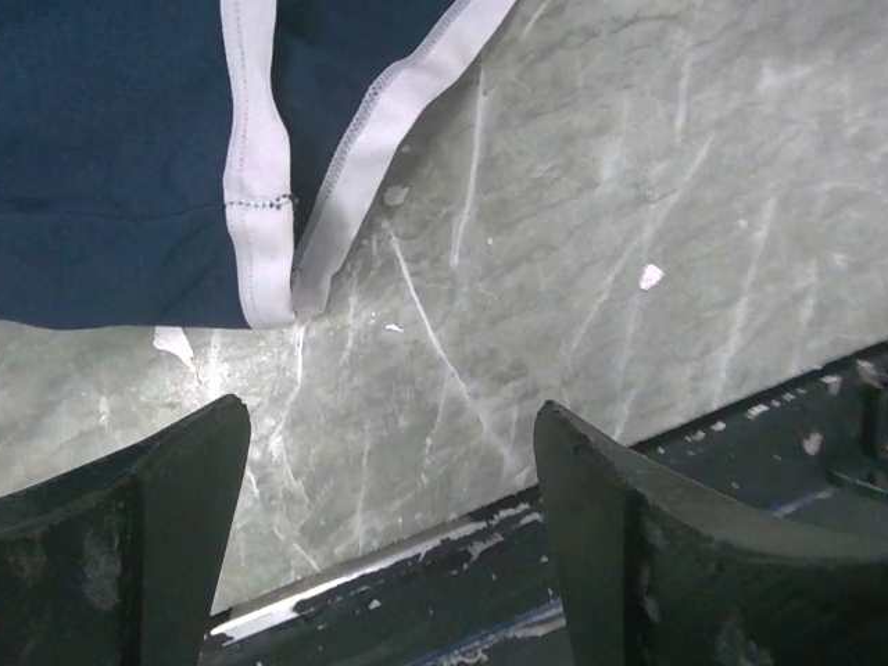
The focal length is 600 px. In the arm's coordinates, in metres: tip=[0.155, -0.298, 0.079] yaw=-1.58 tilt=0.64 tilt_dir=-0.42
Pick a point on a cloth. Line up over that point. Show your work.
Cloth: pixel (110, 158)
Going straight down, the gripper lands at: (341, 329)
Error right in the picture ≈ -0.065 m
Error up in the picture ≈ 0.058 m
Picture right, in the arm's axes = (cos(yaw), sin(yaw)) = (cos(-1.58), sin(-1.58)) = (-0.009, -1.000)
Picture up, in the arm's axes = (-sin(yaw), cos(yaw)) = (1.000, -0.009)
Move = error right * picture right + error up * picture up = -0.065 * (-0.009, -1.000) + 0.058 * (1.000, -0.009) = (0.059, 0.064) m
New position = tip + move = (0.155, -0.298) + (0.059, 0.064) = (0.214, -0.234) m
Distance to move = sqrt(0.059^2 + 0.064^2) = 0.087 m
Already lined up (within 0.02 m)? 0.087 >= 0.02, so no
